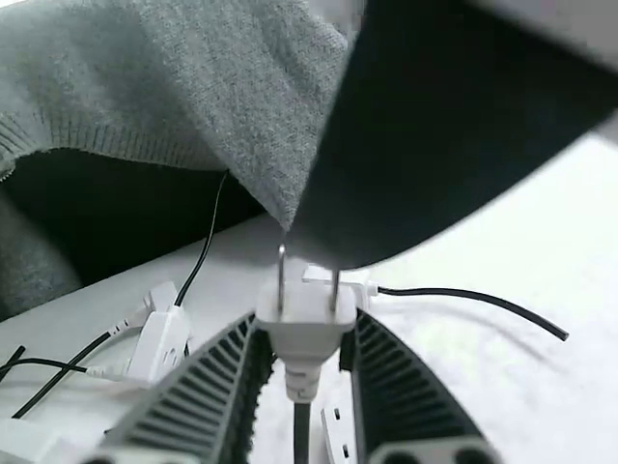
Which sits in front relative to the camera, the surface at (x=75, y=427) or the white two-prong plug @ (x=307, y=303)? Reply in plain English. Answer: In this photo, of the surface at (x=75, y=427) and the white two-prong plug @ (x=307, y=303), the one closer to the camera is the white two-prong plug @ (x=307, y=303).
Which sits in front relative to the camera, the surface at (x=571, y=346) or the surface at (x=98, y=140)? Reply in plain English. Answer: In this photo, of the surface at (x=571, y=346) and the surface at (x=98, y=140), the one closer to the camera is the surface at (x=571, y=346).
Estimate the camera's range to the surface at (x=153, y=115). Reply in plain English. Answer: Seen from the camera, the surface at (x=153, y=115) lies at a depth of 0.336 m.
